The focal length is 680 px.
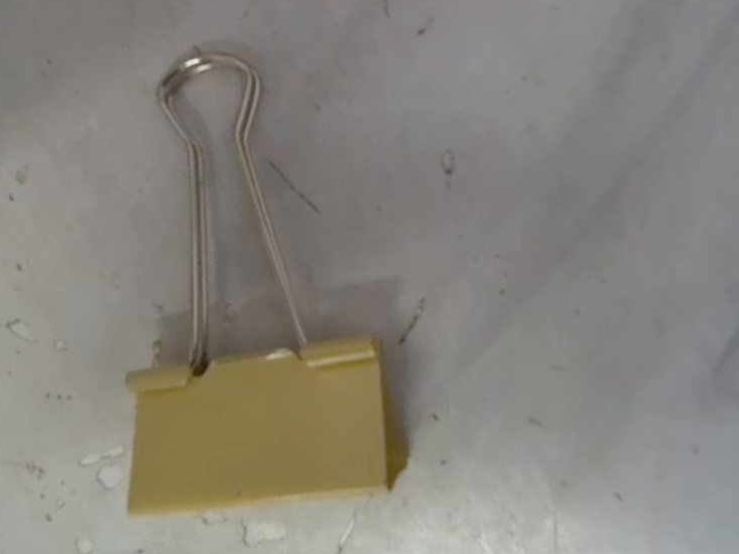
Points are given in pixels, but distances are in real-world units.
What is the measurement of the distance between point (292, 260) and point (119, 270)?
38 mm

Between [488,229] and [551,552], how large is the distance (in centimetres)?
6.0

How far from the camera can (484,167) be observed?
124 millimetres

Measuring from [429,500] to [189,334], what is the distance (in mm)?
58

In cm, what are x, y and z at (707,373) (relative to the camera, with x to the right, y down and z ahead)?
(6.0, 1.5, 12.4)

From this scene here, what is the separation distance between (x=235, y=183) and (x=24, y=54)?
0.053 meters

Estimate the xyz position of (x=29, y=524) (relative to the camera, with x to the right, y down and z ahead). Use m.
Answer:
(-0.079, 0.053, 0.157)

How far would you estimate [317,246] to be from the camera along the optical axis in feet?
0.435

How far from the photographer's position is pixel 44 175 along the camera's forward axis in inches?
5.53

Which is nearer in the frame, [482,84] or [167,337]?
[482,84]

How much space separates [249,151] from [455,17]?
1.80 inches

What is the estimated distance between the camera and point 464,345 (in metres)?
0.131

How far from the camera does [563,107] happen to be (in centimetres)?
12.0

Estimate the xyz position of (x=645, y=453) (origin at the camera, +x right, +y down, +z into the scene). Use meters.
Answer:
(0.050, 0.030, 0.129)

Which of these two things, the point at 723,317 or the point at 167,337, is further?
the point at 167,337

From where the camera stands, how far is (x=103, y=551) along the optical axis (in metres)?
0.155

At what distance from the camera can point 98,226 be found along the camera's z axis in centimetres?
14.0

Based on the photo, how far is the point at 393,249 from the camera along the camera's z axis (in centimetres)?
13.0

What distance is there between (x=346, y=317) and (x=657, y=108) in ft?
0.218

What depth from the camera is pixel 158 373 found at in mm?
135
